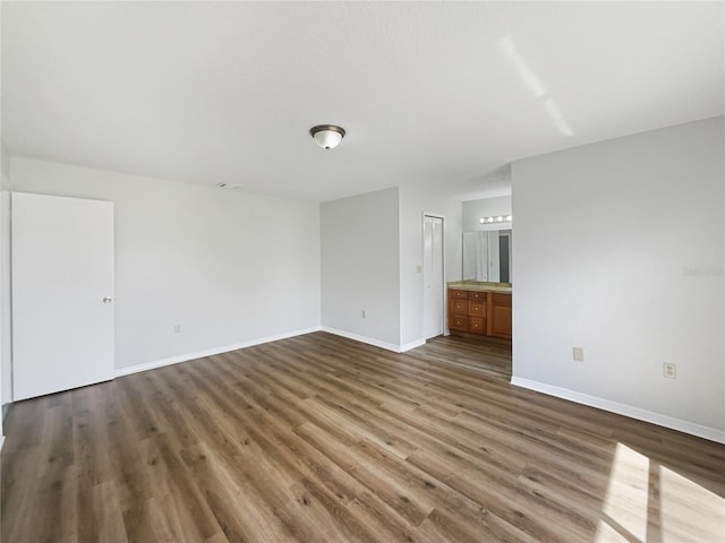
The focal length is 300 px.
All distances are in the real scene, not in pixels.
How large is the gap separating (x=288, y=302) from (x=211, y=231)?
1.72 m

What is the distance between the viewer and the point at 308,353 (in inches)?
174

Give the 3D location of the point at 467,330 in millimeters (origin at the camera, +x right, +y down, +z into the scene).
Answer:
(1781, 1011, 5141)

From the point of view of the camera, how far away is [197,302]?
14.1 ft

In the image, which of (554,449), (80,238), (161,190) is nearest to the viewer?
(554,449)

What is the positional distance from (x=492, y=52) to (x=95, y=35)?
1.94 metres

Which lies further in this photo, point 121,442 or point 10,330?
point 10,330

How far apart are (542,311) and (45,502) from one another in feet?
13.2

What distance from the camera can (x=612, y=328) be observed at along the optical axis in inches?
107

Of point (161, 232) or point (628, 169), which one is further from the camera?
point (161, 232)

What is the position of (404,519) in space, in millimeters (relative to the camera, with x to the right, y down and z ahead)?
(225, 1320, 1605)

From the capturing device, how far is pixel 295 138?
104 inches

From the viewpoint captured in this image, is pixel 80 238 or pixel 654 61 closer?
pixel 654 61

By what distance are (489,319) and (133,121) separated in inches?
196

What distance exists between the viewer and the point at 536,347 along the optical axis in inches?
125

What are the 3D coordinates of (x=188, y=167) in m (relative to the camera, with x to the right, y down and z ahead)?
(-1.99, -1.18, 3.46)

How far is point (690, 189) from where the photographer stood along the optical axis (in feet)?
7.78

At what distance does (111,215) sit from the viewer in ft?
11.3

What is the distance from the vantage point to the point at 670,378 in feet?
8.11

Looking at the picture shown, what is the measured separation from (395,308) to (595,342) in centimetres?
236

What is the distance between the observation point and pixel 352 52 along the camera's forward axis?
155 centimetres

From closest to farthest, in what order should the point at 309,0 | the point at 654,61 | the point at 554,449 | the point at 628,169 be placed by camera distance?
the point at 309,0, the point at 654,61, the point at 554,449, the point at 628,169

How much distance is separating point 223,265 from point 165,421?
2.39 metres
